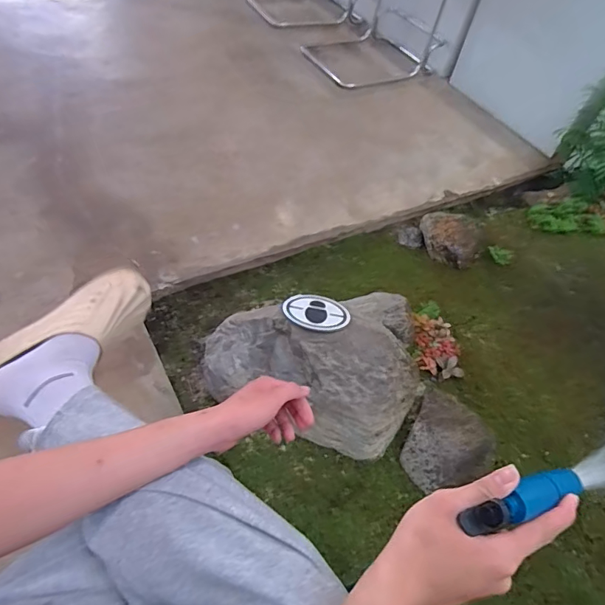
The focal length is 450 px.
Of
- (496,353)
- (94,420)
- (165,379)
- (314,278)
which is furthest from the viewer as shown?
(314,278)

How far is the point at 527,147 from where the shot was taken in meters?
2.057

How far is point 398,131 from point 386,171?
1.012 feet

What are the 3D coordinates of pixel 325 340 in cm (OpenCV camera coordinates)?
(5.6, 9.4, 112.0)

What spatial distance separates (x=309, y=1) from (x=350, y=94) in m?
0.766

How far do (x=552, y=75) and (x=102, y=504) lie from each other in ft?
7.797

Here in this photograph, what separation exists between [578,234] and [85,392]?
1.692 m

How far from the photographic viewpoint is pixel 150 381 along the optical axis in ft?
3.799

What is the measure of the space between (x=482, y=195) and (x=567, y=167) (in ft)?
1.213

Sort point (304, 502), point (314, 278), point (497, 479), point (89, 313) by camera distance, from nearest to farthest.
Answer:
point (497, 479) < point (89, 313) < point (304, 502) < point (314, 278)

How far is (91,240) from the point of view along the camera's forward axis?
134.8 cm

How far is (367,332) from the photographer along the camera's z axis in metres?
1.181

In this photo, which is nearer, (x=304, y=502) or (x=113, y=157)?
(x=304, y=502)

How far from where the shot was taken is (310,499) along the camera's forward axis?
105.5 centimetres

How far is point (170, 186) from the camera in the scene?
163.0 cm

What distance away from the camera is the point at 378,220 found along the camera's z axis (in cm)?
167.4

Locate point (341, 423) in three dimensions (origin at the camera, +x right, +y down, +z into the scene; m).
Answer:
(0.092, 0.287, 1.075)

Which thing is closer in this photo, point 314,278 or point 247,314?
point 247,314

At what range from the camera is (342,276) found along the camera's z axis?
5.021ft

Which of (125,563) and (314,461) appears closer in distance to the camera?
(125,563)

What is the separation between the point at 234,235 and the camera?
4.860 ft

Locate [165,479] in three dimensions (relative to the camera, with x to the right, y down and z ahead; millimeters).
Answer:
(-143, 186, 474)

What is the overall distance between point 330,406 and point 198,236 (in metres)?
0.732
